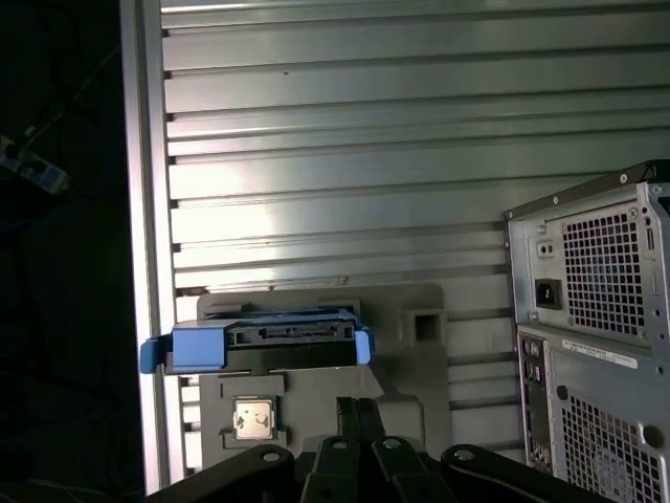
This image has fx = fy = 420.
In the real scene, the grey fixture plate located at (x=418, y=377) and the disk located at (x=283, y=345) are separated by 18.9 centimeters, point to point.
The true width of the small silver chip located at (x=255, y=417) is 3.4 centimeters.
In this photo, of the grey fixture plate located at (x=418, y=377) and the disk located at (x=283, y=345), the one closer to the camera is the disk.
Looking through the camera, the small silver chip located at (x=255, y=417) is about 34.6 centimeters away.
